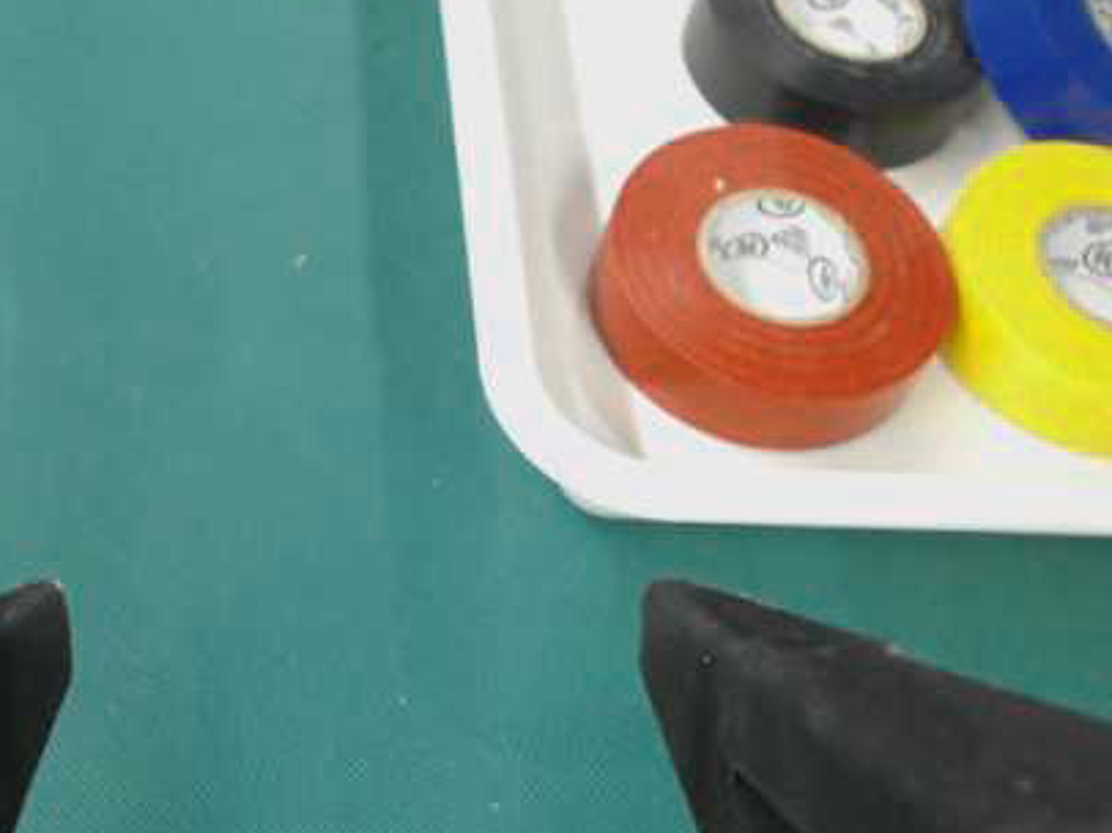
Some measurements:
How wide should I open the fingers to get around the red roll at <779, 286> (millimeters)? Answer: 70
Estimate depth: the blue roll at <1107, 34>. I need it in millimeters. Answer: 411
